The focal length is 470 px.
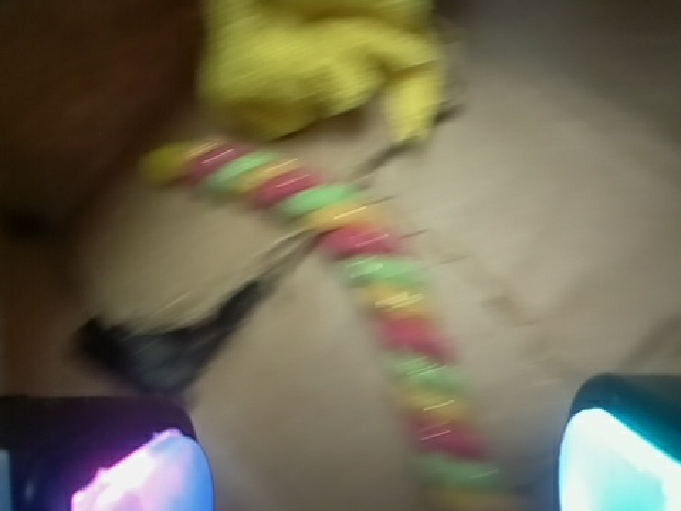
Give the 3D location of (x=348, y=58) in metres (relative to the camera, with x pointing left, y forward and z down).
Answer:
(-0.002, 0.148, -0.062)

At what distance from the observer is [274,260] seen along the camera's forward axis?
0.162 metres

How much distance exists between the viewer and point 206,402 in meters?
0.159

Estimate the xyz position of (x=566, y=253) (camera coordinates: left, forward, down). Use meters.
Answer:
(-0.072, 0.146, -0.001)

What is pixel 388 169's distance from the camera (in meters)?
0.161

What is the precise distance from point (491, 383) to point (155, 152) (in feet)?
0.465

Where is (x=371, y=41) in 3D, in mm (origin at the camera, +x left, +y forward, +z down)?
(-9, 147, -68)

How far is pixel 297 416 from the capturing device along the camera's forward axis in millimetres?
153

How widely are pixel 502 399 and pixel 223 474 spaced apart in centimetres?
9.4

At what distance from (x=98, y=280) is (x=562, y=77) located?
0.582 ft

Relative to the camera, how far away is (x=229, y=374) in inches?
6.27

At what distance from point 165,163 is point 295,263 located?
6.1cm

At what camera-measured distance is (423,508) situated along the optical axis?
0.141m

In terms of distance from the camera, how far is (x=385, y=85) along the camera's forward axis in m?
0.161

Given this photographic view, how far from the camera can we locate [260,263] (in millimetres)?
163

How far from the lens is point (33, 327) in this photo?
16.8 centimetres

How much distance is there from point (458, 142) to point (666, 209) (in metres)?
0.069

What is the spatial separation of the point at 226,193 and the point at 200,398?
71 mm
